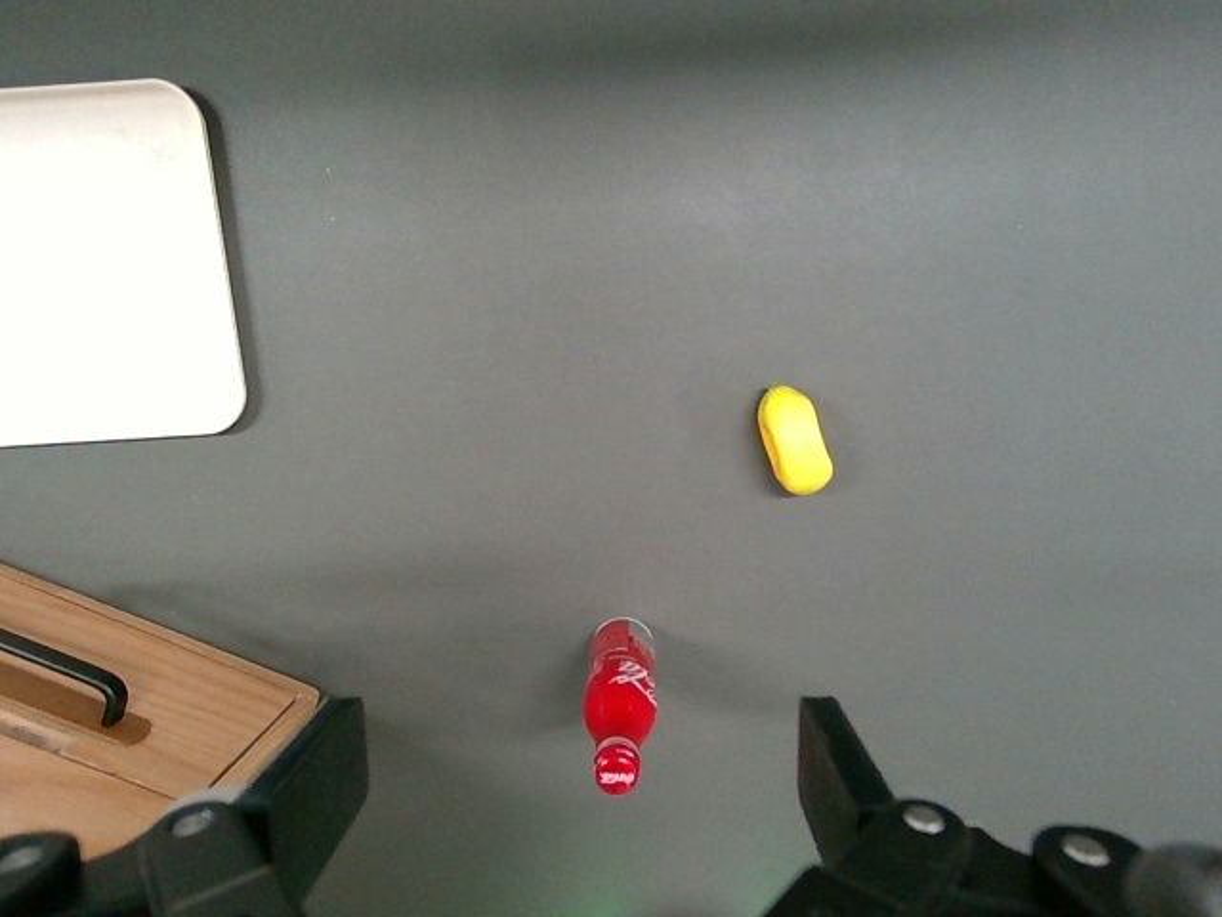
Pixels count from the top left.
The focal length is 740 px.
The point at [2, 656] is 11.3 cm above the work surface.
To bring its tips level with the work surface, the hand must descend 44.6 cm.
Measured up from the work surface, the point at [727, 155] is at 0.0 cm.
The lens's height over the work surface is 58.8 cm.
